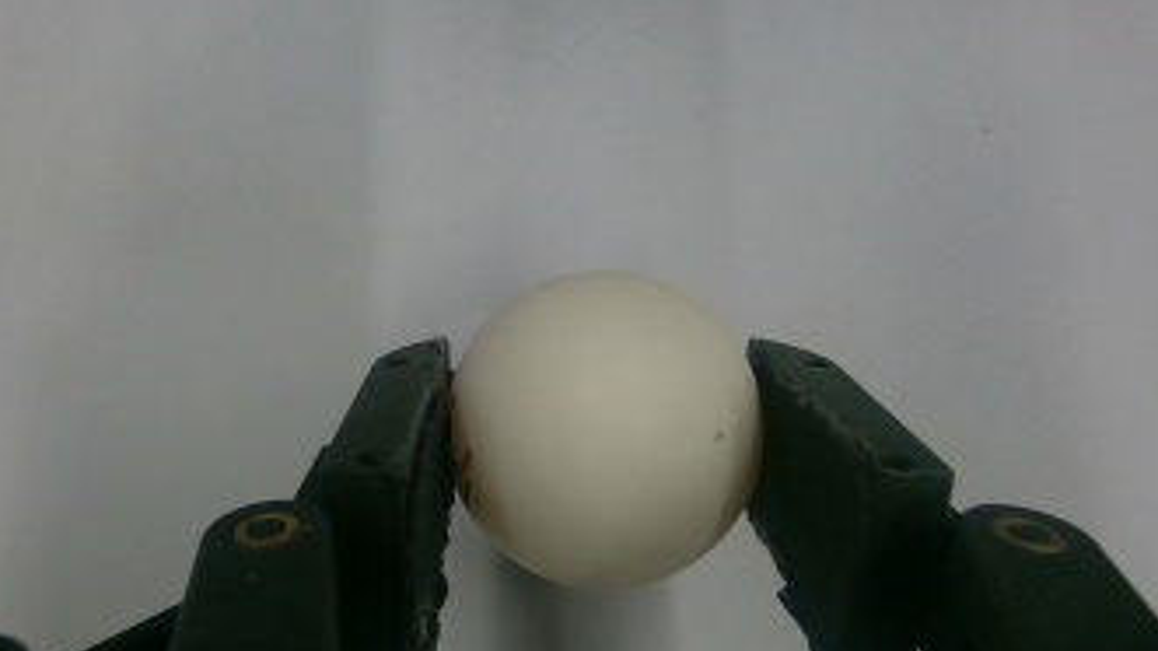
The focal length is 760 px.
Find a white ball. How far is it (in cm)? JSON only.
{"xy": [606, 393], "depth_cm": 7.6}
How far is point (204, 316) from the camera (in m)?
0.144
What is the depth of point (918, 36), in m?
0.153
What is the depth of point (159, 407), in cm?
14.2
